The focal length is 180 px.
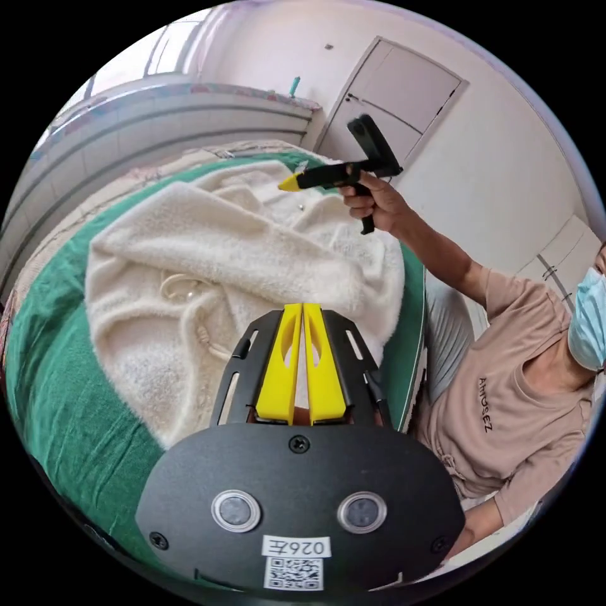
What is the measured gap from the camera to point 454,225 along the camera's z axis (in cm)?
164.6

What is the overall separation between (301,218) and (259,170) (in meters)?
0.253

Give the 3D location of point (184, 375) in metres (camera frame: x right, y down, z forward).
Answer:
(-0.156, 0.086, 0.186)

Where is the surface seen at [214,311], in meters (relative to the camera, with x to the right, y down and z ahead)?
(-0.127, 0.004, 0.229)

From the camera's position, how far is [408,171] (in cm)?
152.9

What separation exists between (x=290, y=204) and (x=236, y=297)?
0.292 metres

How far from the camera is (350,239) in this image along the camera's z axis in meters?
0.419

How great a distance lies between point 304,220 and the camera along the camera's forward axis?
382 mm

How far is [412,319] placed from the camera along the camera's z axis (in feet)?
1.336

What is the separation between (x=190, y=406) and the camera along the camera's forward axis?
0.160 meters

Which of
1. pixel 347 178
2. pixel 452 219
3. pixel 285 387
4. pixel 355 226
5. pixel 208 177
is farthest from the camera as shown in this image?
pixel 452 219

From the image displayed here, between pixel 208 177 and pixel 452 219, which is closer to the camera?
pixel 208 177

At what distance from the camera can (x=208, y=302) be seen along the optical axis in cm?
22.5

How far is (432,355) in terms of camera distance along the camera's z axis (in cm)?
46.7

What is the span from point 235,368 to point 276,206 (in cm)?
41.1

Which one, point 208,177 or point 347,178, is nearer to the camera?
point 347,178

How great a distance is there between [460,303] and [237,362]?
0.625m

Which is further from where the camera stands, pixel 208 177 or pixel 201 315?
pixel 208 177

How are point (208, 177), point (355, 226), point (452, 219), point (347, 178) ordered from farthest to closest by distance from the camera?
point (452, 219) > point (355, 226) > point (208, 177) > point (347, 178)

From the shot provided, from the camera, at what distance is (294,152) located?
0.681m

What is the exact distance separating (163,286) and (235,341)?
0.142 meters

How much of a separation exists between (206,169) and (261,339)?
61.1 cm

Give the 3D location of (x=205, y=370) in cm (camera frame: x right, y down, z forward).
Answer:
(-12.5, 7.7, 19.2)
